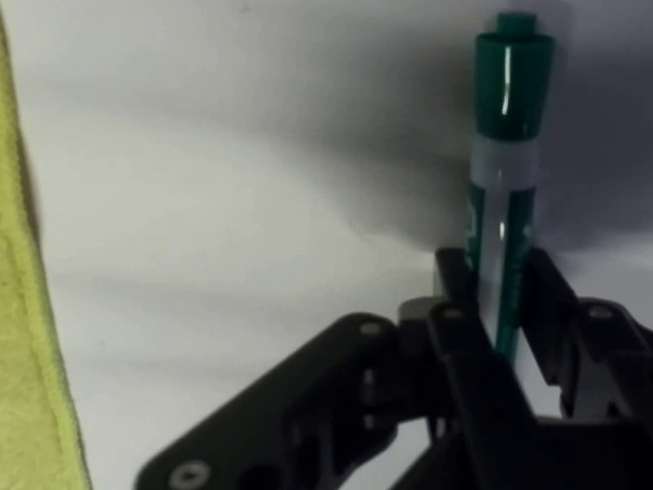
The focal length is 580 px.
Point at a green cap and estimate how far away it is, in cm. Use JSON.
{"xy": [513, 50], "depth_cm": 13.2}
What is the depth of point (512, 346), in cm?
16.6
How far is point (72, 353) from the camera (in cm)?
18.5
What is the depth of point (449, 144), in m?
0.16
